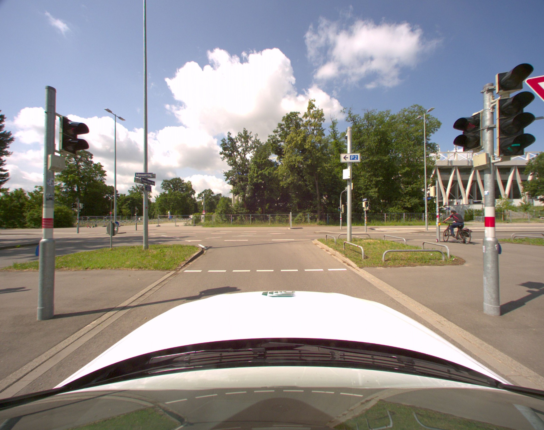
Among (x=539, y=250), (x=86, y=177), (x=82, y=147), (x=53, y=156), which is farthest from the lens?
(x=86, y=177)

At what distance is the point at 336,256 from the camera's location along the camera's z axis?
7.47 meters

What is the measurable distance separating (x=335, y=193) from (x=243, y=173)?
18213mm

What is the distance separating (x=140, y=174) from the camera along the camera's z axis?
8.74 metres

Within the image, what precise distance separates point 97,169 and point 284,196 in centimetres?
5971

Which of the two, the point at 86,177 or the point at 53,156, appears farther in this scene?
the point at 86,177

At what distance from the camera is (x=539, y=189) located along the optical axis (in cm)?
5313

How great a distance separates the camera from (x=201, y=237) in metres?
15.1

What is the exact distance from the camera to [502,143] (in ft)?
9.38

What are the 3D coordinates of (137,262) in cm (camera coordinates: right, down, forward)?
(-433, 152, 636)

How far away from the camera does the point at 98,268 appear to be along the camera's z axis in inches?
237

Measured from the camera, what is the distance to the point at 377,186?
40.0 m

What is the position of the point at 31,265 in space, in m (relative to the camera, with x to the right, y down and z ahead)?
(-7.61, 1.59, 6.34)

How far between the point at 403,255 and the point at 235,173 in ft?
118

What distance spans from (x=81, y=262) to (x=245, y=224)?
30.5 m

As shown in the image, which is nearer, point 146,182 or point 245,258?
point 245,258

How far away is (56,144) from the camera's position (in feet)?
10.4

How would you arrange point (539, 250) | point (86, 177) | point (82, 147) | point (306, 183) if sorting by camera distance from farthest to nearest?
1. point (86, 177)
2. point (306, 183)
3. point (539, 250)
4. point (82, 147)

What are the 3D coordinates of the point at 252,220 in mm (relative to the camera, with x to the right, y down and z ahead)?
(-4731, 1326, 40635)

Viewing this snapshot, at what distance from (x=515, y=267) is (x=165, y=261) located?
10.0m

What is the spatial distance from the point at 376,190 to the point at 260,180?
20906 mm

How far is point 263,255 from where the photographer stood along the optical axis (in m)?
7.92
